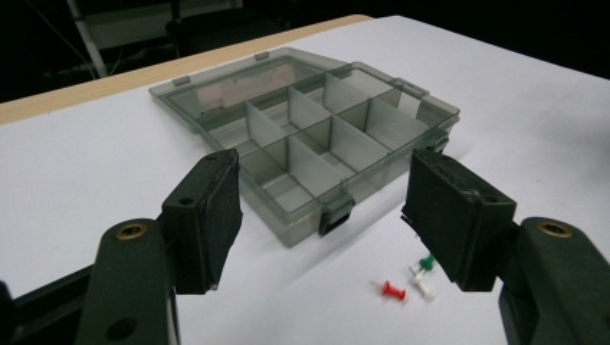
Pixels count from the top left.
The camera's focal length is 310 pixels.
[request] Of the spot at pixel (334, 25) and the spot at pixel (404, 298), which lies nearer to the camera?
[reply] The spot at pixel (404, 298)
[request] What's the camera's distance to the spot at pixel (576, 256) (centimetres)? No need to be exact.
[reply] 6 centimetres
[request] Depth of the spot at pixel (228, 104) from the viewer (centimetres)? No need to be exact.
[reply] 35 centimetres
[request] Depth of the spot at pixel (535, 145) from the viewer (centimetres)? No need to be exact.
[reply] 31 centimetres
